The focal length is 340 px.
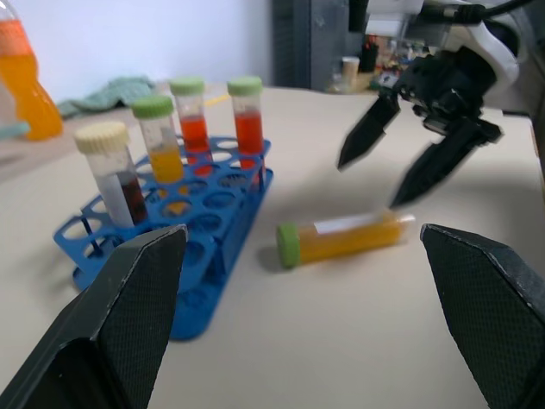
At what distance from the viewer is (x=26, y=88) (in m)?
0.541

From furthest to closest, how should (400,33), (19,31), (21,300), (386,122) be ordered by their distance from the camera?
1. (19,31)
2. (386,122)
3. (21,300)
4. (400,33)

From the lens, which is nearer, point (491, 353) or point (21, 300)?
point (491, 353)

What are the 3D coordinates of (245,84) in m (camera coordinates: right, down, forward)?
(-0.026, -0.114, 0.324)

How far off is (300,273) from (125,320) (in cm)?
21.3

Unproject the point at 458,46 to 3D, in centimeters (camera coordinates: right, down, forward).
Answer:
(12.7, -10.9, 23.3)

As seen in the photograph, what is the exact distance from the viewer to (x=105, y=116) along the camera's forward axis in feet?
2.195

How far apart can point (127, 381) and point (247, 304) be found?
7.28 inches

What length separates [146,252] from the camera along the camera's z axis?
7.5 cm

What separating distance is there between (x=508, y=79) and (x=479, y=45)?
0.036 meters

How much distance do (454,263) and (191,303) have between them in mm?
192

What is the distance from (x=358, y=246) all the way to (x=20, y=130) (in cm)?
48.5

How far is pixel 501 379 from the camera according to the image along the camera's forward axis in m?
0.067

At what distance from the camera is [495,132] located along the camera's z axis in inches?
9.43

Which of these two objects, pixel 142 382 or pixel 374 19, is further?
pixel 374 19

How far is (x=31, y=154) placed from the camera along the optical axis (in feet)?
1.721

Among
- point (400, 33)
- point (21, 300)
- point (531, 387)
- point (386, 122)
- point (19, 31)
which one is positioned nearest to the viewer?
point (531, 387)

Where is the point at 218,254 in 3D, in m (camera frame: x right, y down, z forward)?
(-0.038, 0.035, 0.243)

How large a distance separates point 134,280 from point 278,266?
213mm

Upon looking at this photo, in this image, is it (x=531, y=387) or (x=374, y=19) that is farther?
(x=374, y=19)

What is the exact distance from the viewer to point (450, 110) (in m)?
0.243

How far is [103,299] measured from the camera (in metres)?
0.062

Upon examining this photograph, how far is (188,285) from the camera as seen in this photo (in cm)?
20.1
